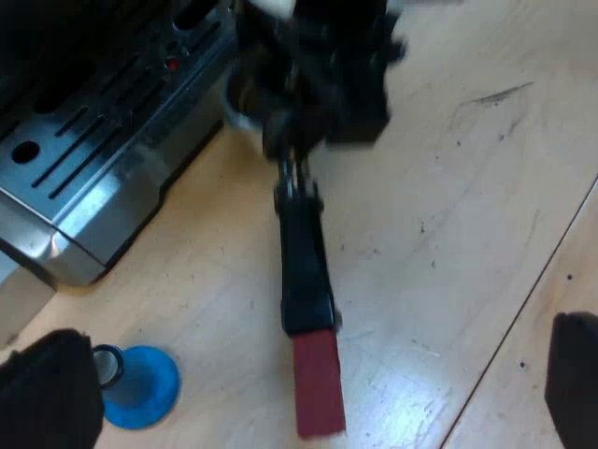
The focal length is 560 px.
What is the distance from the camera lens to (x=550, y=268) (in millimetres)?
382

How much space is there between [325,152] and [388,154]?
0.047 meters

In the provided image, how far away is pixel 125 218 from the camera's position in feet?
1.248

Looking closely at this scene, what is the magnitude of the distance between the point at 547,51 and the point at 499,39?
0.127 ft

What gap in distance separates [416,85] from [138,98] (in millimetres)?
213

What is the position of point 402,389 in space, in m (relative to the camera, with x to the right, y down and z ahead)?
(0.059, 0.093, 0.352)

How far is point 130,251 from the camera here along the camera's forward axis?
40.2 cm

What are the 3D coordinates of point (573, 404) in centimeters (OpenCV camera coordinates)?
(5.1, 3.2, 10.9)

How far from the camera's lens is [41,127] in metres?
0.382

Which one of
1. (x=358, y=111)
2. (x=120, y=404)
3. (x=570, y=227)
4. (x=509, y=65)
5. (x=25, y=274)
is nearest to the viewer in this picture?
(x=358, y=111)

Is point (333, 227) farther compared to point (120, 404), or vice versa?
point (333, 227)

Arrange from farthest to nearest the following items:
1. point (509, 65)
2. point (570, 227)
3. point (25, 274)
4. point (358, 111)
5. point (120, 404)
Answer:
point (509, 65)
point (570, 227)
point (25, 274)
point (120, 404)
point (358, 111)

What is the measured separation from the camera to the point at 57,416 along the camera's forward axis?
0.336 ft

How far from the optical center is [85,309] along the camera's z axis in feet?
1.263

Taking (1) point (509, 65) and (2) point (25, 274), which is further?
(1) point (509, 65)

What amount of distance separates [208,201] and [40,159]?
11.3 cm

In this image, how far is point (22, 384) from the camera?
9.2 centimetres

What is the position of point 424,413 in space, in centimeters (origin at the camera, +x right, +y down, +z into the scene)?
(7.2, 10.6, 34.5)

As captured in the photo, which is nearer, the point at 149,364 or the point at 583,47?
the point at 149,364

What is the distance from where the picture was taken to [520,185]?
0.410m

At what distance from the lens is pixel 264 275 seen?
389 mm

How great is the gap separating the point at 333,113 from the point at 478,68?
0.293 m

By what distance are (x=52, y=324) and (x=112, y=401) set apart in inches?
3.74
